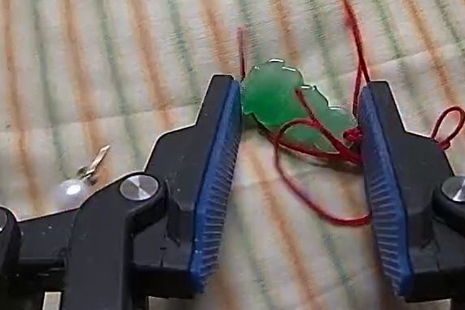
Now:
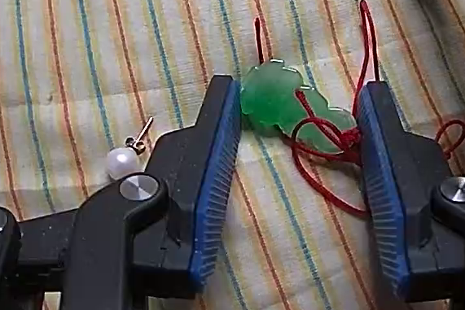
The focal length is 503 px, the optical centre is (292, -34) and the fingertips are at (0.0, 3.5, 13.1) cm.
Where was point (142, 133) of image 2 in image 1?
[96, 163]
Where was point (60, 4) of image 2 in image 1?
[18, 32]
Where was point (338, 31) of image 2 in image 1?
[298, 60]
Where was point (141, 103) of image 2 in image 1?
[95, 132]
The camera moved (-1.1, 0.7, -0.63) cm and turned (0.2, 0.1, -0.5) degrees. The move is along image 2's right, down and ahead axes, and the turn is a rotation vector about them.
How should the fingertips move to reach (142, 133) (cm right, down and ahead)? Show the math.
In image 1: (96, 163)
Lens distortion: too large to triangulate
Depth by eye ≈ 11.2 cm
Right of the camera ≈ -3.6 cm
Down from the camera ≈ 4.0 cm
Offset = (right, down, depth) - fingertips = (-3.6, 4.0, 11.2) - (0.0, 3.5, 13.1) = (-3.6, 0.5, -1.9) cm
If I closed now, would that point be between the fingertips? maybe
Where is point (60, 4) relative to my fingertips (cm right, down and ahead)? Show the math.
In image 1: (18, 32)
Lens distortion: too large to triangulate
Depth by eye ≈ 12.4 cm
Right of the camera ≈ -6.2 cm
Down from the camera ≈ 1.0 cm
Offset = (right, down, depth) - fingertips = (-6.2, 1.0, 12.4) - (0.0, 3.5, 13.1) = (-6.2, -2.5, -0.7) cm
If I closed now, would that point be between the fingertips? no
